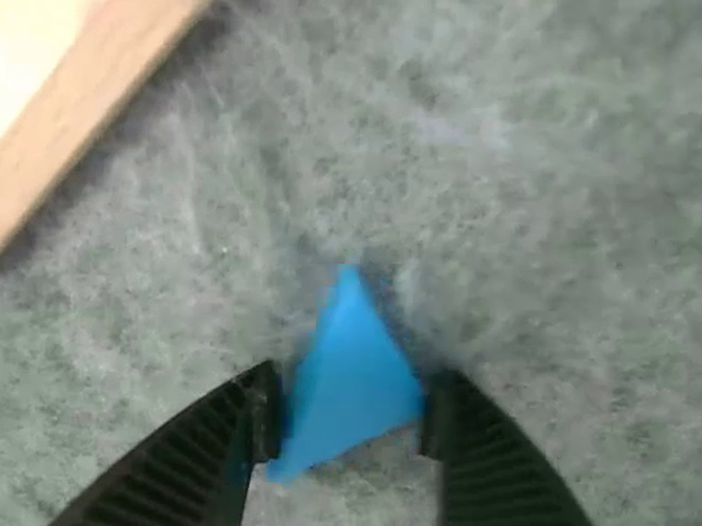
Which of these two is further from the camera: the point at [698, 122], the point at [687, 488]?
the point at [687, 488]
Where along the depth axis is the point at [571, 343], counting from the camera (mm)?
115 mm
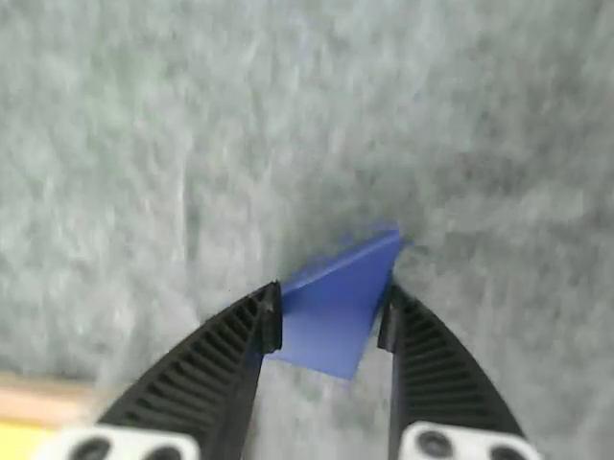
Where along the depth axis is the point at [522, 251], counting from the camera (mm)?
118 mm
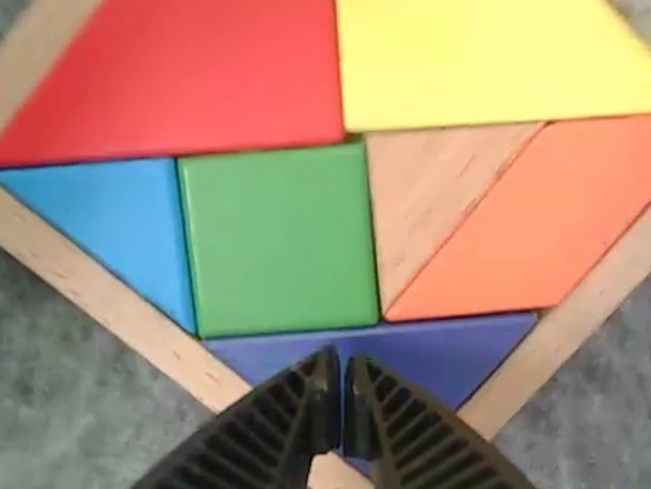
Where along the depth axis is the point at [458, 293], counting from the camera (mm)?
123 mm
